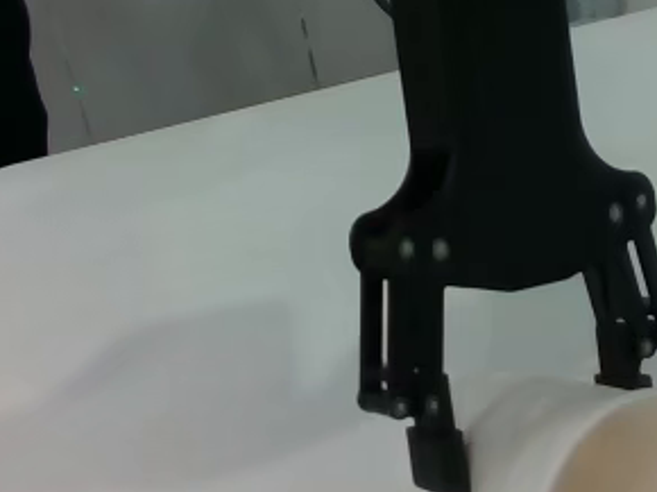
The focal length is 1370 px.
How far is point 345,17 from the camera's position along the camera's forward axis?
208.7cm

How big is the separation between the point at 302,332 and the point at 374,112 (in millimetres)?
231

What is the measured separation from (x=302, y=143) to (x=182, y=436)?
0.262 m

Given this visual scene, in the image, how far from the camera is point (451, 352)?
0.528 metres

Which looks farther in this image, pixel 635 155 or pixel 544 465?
pixel 635 155

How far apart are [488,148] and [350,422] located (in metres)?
0.184

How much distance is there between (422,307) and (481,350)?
18.6cm

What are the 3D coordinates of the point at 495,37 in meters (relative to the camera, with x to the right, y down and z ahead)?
(0.041, -0.051, 0.334)

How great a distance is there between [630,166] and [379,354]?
0.321 metres

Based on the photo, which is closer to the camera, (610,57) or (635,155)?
(635,155)

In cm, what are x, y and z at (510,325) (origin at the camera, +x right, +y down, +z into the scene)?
(7.1, 3.1, 53.6)

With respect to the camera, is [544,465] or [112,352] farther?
[112,352]

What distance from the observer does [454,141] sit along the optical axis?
0.337 metres

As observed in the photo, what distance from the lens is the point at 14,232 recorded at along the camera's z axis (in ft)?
2.289

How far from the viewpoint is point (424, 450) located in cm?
36.1

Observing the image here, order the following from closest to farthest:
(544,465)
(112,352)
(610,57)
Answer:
1. (544,465)
2. (112,352)
3. (610,57)

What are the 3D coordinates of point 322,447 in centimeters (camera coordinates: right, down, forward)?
(-0.2, 7.0, 48.8)

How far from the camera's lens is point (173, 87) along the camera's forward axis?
2.121m

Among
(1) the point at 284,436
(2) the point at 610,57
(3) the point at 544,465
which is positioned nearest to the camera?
(3) the point at 544,465

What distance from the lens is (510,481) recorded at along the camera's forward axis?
1.154 ft

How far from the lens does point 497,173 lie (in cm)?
34.1

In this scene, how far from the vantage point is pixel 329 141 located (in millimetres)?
735

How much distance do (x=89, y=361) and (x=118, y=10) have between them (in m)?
1.554
